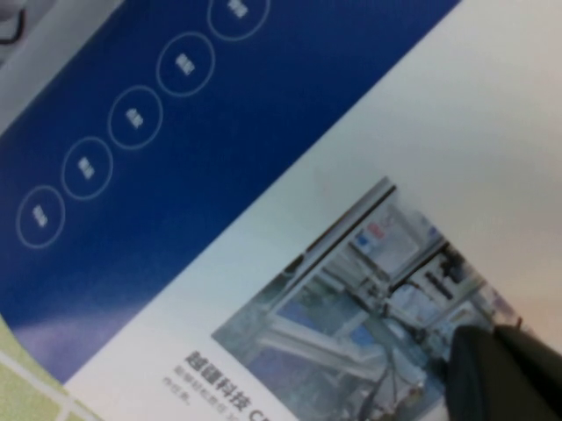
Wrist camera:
Q: The point at (x=538, y=396) is it farther from camera than the point at (x=62, y=396)? (Y/N)
A: N.
Q: The point at (x=476, y=310) — depth? Use cm.
A: Approximately 12.2 centimeters.
Q: Are the camera and the point at (x=488, y=372) separated by more than 7 centimeters? (Y/N)
A: Y.
Q: The point at (x=544, y=309) is further than the point at (x=515, y=376) by how much? Use cm.
A: Roughly 2.9 centimeters.
Q: What's the camera's distance to the point at (x=396, y=404)? Use cm.
A: Maybe 12.7 centimeters.
Q: Work out how far the point at (x=544, y=309) is from the point at (x=396, y=404). Use cm.
A: roughly 4.0 centimeters
